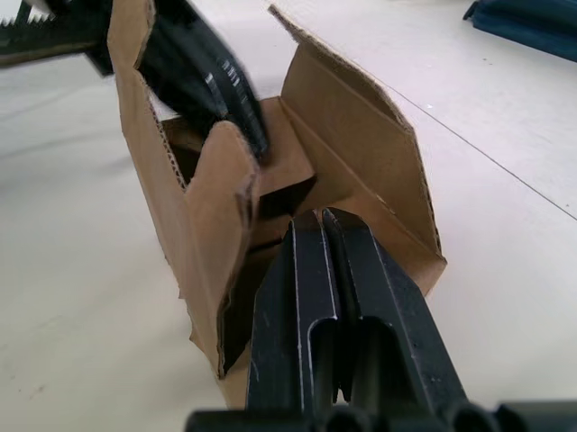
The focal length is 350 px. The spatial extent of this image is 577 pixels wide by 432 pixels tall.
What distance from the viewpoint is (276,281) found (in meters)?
0.067

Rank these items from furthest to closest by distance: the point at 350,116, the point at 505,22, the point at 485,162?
the point at 505,22
the point at 485,162
the point at 350,116

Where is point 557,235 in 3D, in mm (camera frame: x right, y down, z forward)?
(160, 14, 204)

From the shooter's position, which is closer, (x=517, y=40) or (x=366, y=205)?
(x=366, y=205)

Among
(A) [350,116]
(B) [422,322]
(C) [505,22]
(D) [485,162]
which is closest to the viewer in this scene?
(B) [422,322]

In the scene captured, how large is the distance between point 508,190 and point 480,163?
0.089ft

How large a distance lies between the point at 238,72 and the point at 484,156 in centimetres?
20.2

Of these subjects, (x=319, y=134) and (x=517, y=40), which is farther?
(x=517, y=40)

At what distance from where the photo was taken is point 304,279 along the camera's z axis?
0.064 m

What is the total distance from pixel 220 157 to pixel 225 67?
0.068 metres

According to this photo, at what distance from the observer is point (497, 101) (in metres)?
0.300

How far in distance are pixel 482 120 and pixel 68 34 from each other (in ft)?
0.925

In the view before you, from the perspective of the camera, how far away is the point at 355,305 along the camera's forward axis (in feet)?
0.199

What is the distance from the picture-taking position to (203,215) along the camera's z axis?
7.3cm

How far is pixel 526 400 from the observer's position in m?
0.137

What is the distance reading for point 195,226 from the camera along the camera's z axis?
7.6cm

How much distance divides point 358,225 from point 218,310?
0.118 ft

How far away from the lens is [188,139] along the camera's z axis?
0.135 m

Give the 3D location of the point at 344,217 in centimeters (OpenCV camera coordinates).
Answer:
(1.4, 0.1, 8.3)

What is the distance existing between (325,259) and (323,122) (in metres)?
0.072

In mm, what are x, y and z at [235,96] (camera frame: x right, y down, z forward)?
(-18, -40, 123)

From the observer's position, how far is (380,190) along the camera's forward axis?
11.2 cm

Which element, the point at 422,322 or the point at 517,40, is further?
the point at 517,40
